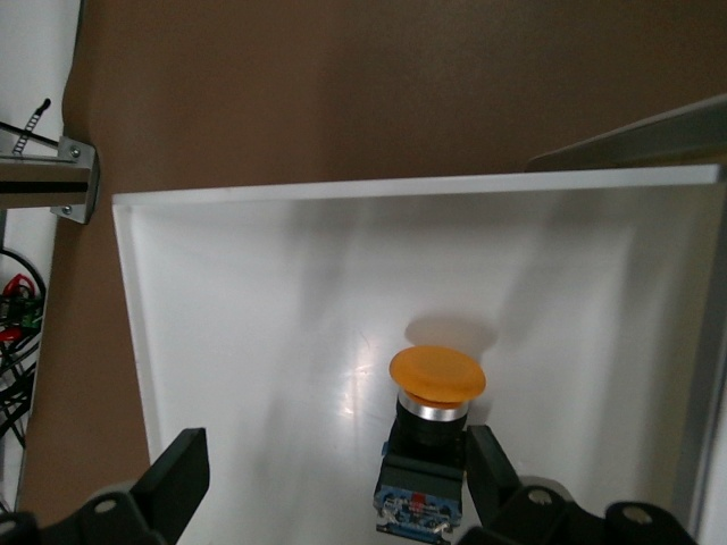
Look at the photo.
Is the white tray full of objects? No, it is mostly empty.
What's the 3D distance pixel (608, 494) to the button at pixel (433, 437)? Answer in a sentence. The distance from pixel (608, 494) to the button at pixel (433, 437) is 88mm.
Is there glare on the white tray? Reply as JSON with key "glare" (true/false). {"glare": true}
Which of these is closer to the viewer: pixel (138, 321) or pixel (85, 284)? Answer in a sentence. Between pixel (85, 284) and pixel (138, 321), the nearer to the camera turns out to be pixel (138, 321).
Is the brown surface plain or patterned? Plain, no pattern
Can you see whether pixel (266, 242) or pixel (299, 179) is farther from the camera? Answer in a sentence. In terms of distance to the camera, between pixel (266, 242) and pixel (299, 179) the larger belongs to pixel (299, 179).
how far away is the button at pixel (433, 437) from the camera in this shot
Answer in a sentence. Seen from the camera, the button at pixel (433, 437) lies at a depth of 179mm.
